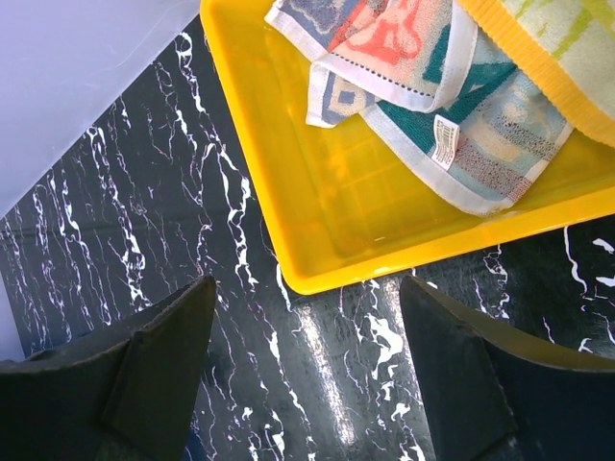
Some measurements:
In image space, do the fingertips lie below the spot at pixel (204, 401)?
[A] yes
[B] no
[B]
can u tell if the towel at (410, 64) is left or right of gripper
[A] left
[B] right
[B]
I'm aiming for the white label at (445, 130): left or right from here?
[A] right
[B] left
[A]
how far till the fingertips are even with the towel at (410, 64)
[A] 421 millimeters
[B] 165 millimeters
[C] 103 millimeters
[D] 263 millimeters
[B]
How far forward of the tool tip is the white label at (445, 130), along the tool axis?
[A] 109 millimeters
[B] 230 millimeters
[A]
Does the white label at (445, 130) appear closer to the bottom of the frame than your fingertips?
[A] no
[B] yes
[A]
